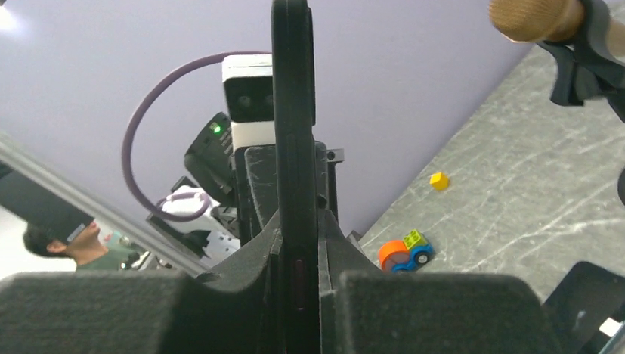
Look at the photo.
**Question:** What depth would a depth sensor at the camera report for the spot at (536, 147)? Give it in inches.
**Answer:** Approximately 21.0 inches.

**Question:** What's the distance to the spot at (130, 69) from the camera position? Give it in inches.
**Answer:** It's about 26.8 inches away.

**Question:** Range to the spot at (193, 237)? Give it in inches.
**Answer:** It's 21.4 inches away.

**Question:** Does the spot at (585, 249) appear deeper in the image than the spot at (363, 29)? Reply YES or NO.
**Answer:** NO

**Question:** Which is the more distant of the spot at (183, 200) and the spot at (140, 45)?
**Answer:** That would be the spot at (140, 45).

